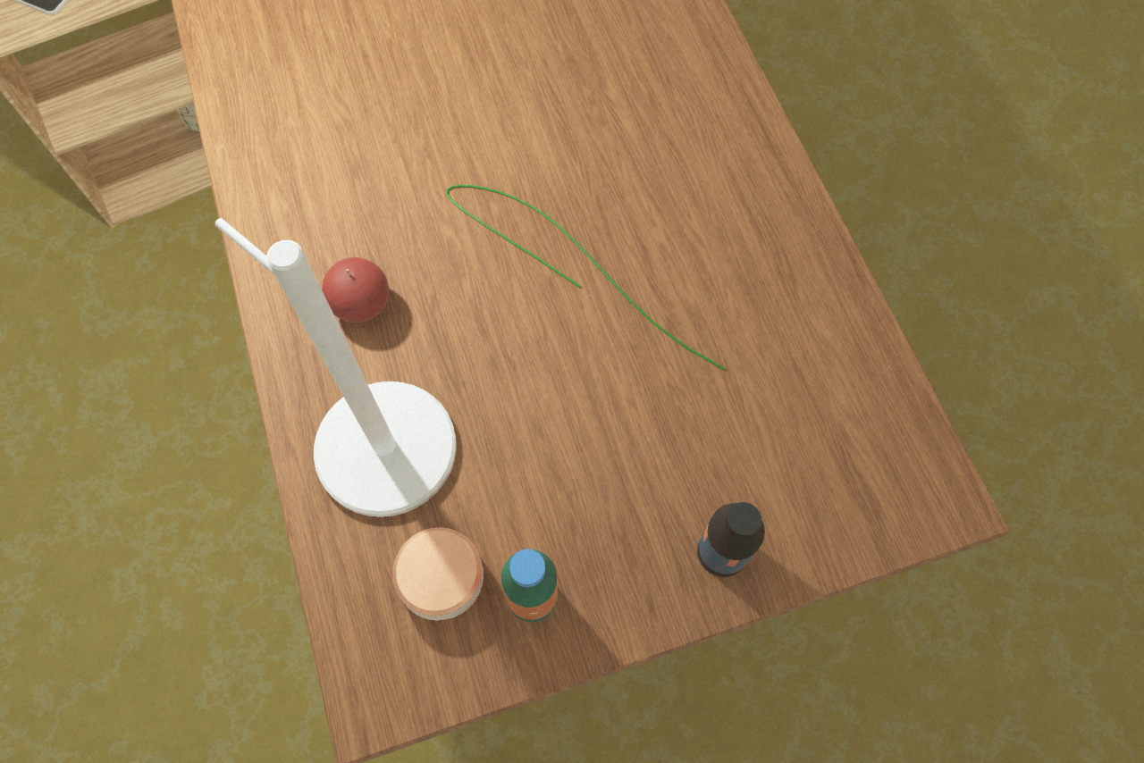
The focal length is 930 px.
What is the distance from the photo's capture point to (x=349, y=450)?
0.953m

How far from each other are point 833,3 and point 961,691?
59.22 inches

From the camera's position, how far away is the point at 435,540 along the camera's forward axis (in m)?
0.895

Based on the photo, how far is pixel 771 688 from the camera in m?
1.514

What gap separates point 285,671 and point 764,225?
105.3cm

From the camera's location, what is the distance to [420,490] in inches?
36.88

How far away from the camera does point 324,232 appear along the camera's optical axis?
3.530ft

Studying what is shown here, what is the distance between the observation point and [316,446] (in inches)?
37.60

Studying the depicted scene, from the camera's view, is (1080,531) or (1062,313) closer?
(1080,531)

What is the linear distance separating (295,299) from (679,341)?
48.5 centimetres

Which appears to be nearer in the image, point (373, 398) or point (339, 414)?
point (373, 398)

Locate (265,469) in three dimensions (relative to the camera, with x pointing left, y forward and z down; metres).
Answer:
(0.549, 1.659, 0.158)

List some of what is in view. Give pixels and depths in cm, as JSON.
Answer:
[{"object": "can", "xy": [438, 574], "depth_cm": 88.2}]

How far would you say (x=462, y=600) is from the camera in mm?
872

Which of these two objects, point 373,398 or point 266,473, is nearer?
point 373,398

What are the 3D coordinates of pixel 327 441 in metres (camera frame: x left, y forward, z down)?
(0.253, 0.957, 0.062)

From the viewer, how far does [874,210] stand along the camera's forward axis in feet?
6.209

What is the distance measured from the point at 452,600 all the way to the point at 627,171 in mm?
549
